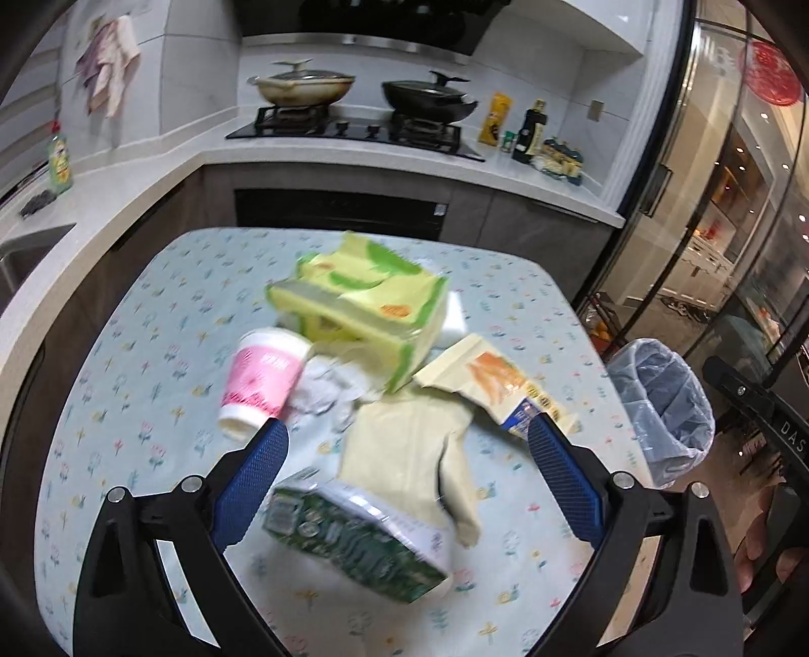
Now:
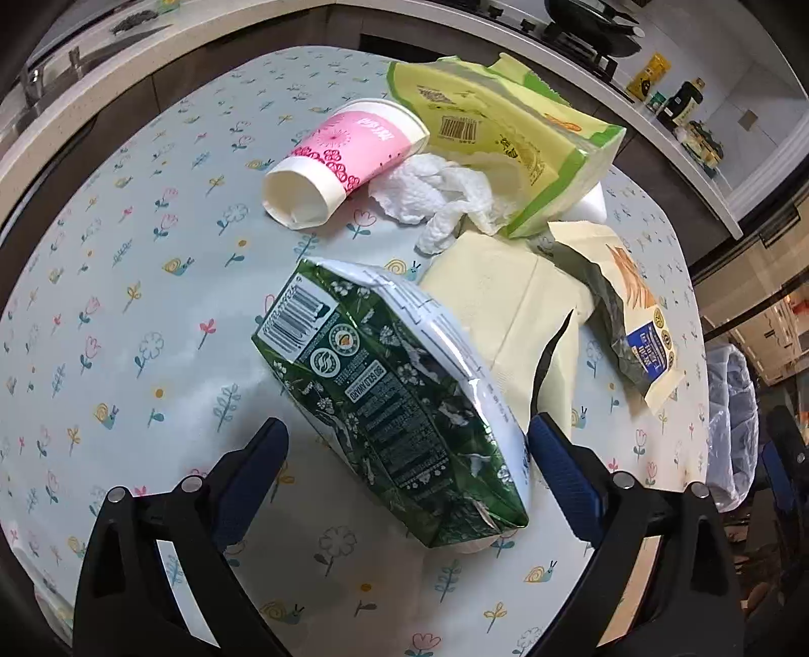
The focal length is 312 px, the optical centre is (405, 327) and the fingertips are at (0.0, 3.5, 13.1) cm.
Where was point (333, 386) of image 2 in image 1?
[318, 539]
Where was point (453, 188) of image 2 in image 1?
[341, 380]
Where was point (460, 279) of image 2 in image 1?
[365, 446]
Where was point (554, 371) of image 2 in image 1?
[445, 480]
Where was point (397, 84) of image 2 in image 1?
[277, 303]
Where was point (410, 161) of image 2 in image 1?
[306, 370]
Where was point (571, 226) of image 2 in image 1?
[434, 365]
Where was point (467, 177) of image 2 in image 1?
[347, 372]
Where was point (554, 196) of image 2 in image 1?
[407, 366]
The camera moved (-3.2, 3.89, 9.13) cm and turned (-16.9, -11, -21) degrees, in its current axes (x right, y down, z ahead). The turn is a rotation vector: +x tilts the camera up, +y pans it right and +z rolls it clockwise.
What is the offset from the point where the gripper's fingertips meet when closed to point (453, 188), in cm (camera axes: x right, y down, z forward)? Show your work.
Same point in image 1: (341, 380)
Lens distortion: too large to triangulate
Depth by eye: about 16.7 cm
Right of the camera: about 2.8 cm
Down from the camera: about -8.1 cm
From the fingertips = (right, down, depth) - fingertips = (2.8, -8.1, 16.7) - (0.0, 3.5, 13.1) = (2.8, -11.6, 3.6) cm
If I closed now, would that point be between the fingertips? no
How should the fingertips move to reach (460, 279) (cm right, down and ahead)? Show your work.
Same point in image 1: (365, 446)
Lens distortion: too large to triangulate
Depth by eye: about 16.2 cm
Right of the camera = (x - centre x) * depth / focal length = (460 - 405) * 16.2 / 312 = 2.9 cm
Down from the camera = (y - centre y) * depth / focal length = (279 - 327) * 16.2 / 312 = -2.5 cm
From the fingertips = (right, down, depth) - fingertips = (2.9, -2.5, 16.2) - (0.0, 3.5, 13.1) = (2.9, -6.0, 3.1) cm
If I closed now, would that point be between the fingertips? no
